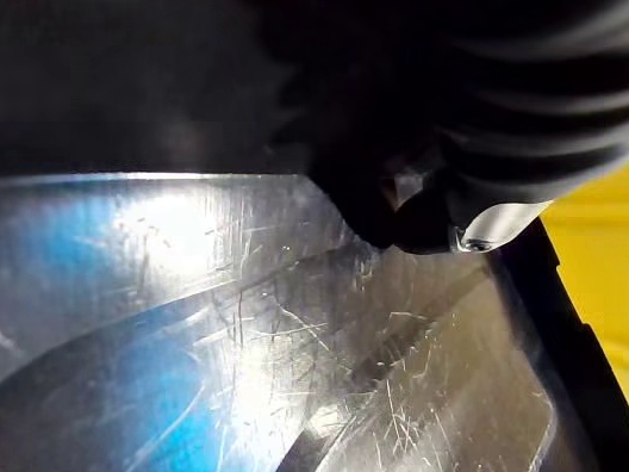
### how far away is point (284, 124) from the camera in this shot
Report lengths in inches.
3.2 in, roughly.

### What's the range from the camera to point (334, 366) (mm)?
Looks like 94 mm.

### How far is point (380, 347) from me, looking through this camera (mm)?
108 mm.

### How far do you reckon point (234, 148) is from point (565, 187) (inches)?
Roughly 2.6 in in a straight line.

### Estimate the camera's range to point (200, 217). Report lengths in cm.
Approximately 7.9 cm.

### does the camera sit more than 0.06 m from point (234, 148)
Yep

